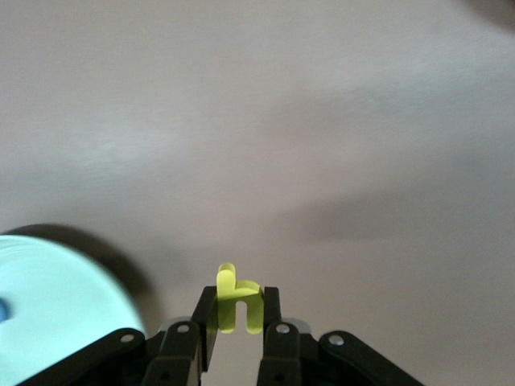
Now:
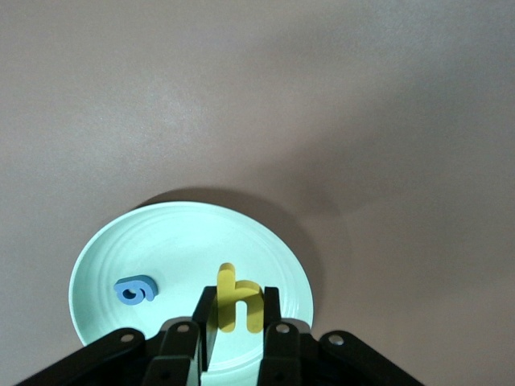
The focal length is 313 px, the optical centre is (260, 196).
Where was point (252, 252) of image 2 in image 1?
[100, 295]
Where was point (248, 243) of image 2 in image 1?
[97, 286]
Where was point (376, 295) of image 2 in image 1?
[218, 361]
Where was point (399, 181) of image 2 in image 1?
[246, 258]
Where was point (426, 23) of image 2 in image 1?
[277, 127]
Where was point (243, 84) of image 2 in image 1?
[113, 144]
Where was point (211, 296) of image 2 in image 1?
on the gripper
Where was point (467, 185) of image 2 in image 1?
[308, 274]
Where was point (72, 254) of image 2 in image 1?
out of view
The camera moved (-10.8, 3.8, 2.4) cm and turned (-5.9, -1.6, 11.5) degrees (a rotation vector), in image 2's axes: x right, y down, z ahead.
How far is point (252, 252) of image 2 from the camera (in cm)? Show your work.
In image 1: (100, 295)
Lens distortion: small
With the camera's turn undone = (100, 295) rotated by (5.9, 1.6, -11.5) degrees = (134, 287)
Parallax in x = 134 − 252 = -118 px
Pixels from centre = 134 − 260 = -126 px
Depth = (focal length × move right − pixels from centre × move ahead) / parallax = (313 × (-10.8) − (-126) × 2.4) / (-118) = (-3380.4 − (-302.4)) / (-118) = -3078 / (-118) = 26.1 cm
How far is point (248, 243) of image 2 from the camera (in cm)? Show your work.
In image 1: (97, 286)
Lens distortion: small
With the camera's turn undone = (97, 286) rotated by (5.9, 1.6, -11.5) degrees = (129, 280)
Parallax in x = 129 − 248 = -119 px
Pixels from centre = 129 − 260 = -131 px
Depth = (focal length × move right − pixels from centre × move ahead) / parallax = (313 × (-10.8) − (-131) × 2.4) / (-119) = (-3380.4 − (-314.4)) / (-119) = -3066 / (-119) = 25.8 cm
